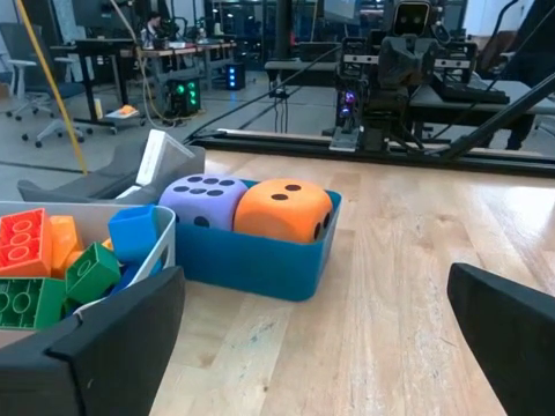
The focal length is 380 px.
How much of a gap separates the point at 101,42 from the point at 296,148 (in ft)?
12.67

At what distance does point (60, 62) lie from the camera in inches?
150.66

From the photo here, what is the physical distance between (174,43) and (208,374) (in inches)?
202.17

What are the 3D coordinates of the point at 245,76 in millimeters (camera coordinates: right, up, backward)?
(-480, 1980, -5670)

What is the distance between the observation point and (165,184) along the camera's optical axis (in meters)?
0.43

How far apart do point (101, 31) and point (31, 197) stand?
4507mm

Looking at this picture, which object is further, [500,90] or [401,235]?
[500,90]

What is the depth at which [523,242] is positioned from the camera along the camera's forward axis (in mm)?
454

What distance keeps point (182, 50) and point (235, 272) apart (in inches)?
192.80

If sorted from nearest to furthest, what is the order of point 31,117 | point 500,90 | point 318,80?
point 500,90 → point 318,80 → point 31,117

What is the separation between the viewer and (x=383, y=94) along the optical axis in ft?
2.19

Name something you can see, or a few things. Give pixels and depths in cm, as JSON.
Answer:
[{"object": "purple die", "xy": [200, 202], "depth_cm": 36.2}, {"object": "orange die", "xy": [282, 210], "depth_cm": 34.7}, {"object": "blue bin", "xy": [252, 260], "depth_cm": 33.9}]

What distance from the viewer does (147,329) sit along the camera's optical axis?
8.3 centimetres

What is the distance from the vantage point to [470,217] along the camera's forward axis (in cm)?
51.3

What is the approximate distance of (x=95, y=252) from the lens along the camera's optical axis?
27.3 cm

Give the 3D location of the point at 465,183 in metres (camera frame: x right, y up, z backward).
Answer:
(0.320, 0.042, -0.633)

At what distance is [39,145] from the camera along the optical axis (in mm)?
3622

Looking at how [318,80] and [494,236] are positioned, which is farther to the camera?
[318,80]
